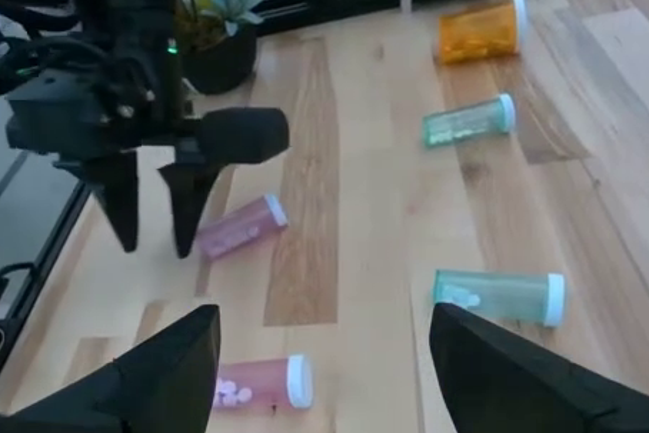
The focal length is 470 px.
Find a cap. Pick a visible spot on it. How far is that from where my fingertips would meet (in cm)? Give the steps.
Where the fingertips would meet: pixel (329, 324), depth ≈ 10.9 cm
Cap: pixel (299, 376), depth ≈ 23.4 cm
Forward = object depth − fingertip depth = 23.4 − 10.9 = 12.5 cm
Right of the fingertips ≈ -0.3 cm
Down from the fingertips ≈ 4.7 cm
Total distance = √(forward² + right² + down²) = √(12.5² + (-0.3)² + 4.7²) = 13.4 cm
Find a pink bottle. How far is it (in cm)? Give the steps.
Pixel: (258, 220)
Opposite edges: (202, 248), (281, 208)
Apparent span = √((281 − 202)² + (248 − 208)²) = 89 px
True span ≈ 6.3 cm
Depth = focal length × true span / apparent span = 470 × 6.3 / 89 = 33.3 cm
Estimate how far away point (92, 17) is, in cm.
25.6
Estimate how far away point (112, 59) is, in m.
0.255
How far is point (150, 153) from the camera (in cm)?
44.6
